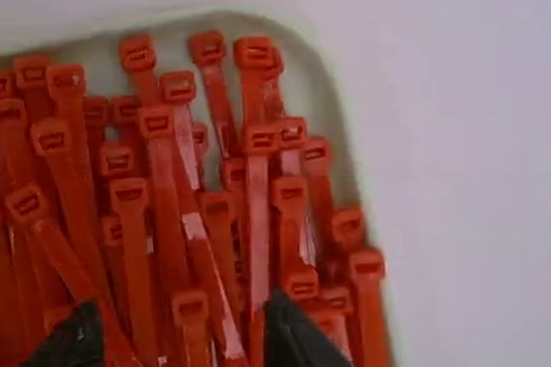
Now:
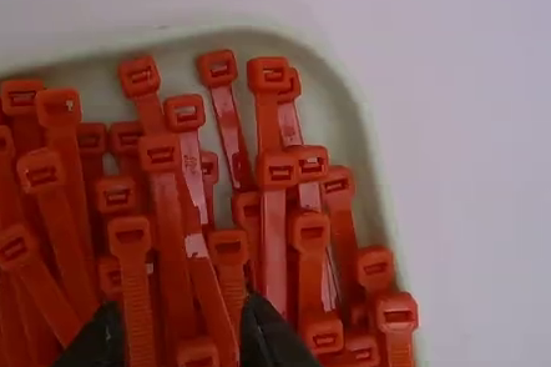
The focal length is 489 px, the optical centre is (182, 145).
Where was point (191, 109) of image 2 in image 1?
[184, 84]
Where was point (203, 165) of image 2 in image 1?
[195, 135]
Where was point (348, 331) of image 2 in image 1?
[323, 281]
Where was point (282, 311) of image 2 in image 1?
[265, 263]
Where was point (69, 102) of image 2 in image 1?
[75, 78]
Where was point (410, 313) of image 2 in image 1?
[379, 265]
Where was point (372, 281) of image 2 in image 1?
[345, 237]
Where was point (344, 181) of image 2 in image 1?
[322, 150]
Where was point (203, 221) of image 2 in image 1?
[195, 184]
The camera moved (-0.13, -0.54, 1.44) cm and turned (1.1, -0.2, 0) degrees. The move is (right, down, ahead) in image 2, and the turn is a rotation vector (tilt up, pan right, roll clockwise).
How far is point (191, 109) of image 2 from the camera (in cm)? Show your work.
Match in image 1: (184, 84)
Lens distortion: small
Corrected for the turn = (184, 84) rotated by (-1.1, 0.2, 0) degrees = (186, 94)
Disparity in y = 94 - 109 = -15 px
Pixels from centre = 94 - 145 = -51 px
Depth = (focal length * move down - pixels from centre * move ahead) / disparity = (489 * (-0.54) - (-51) * 1.44) / (-15) = (-264.06 - (-73.44)) / (-15) = -190.62 / (-15) = 12.7 cm
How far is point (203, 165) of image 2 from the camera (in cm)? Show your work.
Match in image 1: (195, 135)
Lens distortion: small
Corrected for the turn = (195, 135) rotated by (-1.1, 0.2, 0) degrees = (197, 144)
Disparity in y = 144 - 165 = -21 px
Pixels from centre = 144 - 145 = -1 px
Depth = (focal length * move down - pixels from centre * move ahead) / disparity = (489 * (-0.54) - (-1) * 1.44) / (-21) = (-264.06 - (-1.44)) / (-21) = -262.62 / (-21) = 12.5 cm
